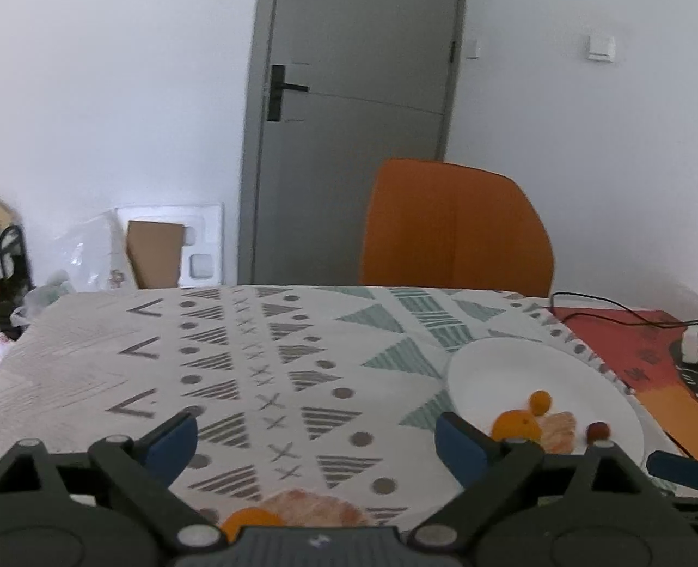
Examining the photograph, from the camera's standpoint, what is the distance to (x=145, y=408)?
28.5 centimetres

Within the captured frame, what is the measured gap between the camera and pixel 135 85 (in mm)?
1298

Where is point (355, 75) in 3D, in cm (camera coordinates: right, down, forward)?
(3.8, -86.2, 152.4)

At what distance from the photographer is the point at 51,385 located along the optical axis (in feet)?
0.932

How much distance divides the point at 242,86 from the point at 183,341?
136.8 cm

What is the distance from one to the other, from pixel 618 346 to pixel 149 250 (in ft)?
5.256

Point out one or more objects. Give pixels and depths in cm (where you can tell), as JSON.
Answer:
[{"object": "pale orange net", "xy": [316, 508]}, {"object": "bare patterned tablecloth", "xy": [235, 360], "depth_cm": 36.7}]

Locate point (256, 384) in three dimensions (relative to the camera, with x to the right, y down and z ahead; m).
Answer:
(-0.079, 0.086, 0.334)

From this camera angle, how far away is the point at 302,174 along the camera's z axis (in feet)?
5.378

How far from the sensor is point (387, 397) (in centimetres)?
34.7

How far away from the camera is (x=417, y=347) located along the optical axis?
0.429 metres

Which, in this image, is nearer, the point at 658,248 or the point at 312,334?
the point at 312,334

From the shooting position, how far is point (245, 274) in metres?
1.749

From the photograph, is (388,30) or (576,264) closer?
(576,264)

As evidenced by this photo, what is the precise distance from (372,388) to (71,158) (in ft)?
5.322

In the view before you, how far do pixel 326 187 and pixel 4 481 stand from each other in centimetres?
169.5

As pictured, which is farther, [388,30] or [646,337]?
[388,30]

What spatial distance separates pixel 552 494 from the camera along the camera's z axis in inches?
3.14
